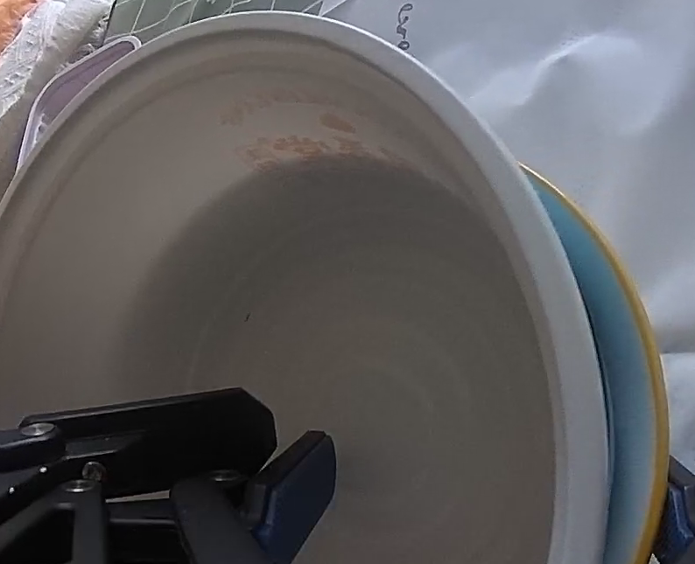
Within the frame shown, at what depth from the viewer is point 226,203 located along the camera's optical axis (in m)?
0.141

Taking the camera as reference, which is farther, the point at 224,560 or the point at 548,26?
the point at 548,26

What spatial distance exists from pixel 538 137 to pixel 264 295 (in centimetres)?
10.3

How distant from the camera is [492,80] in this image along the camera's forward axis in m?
0.219

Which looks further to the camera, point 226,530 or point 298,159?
point 298,159

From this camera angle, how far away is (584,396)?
0.066 meters

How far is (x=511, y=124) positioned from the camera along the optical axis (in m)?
0.205

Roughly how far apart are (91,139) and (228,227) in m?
0.037

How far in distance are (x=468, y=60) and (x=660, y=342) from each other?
0.434ft

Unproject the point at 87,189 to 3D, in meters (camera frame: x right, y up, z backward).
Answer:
(-0.057, 0.020, -0.134)

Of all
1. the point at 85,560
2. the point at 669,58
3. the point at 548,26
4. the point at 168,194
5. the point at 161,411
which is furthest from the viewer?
the point at 548,26

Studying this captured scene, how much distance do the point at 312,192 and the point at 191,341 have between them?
52 mm

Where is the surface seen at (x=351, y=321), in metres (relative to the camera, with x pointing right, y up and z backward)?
(0.001, -0.008, -0.138)

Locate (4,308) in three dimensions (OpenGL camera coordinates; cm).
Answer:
(-7.9, -0.6, -13.5)

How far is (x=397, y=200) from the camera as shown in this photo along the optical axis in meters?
0.124

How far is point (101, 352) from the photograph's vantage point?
151 millimetres

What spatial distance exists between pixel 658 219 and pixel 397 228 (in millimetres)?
79

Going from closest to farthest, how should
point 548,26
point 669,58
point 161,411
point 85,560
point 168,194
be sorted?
point 85,560, point 161,411, point 168,194, point 669,58, point 548,26

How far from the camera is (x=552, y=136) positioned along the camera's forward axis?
0.191 m

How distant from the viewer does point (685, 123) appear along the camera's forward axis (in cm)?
15.9

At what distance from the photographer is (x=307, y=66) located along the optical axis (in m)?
0.104

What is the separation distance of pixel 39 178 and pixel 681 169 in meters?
0.160
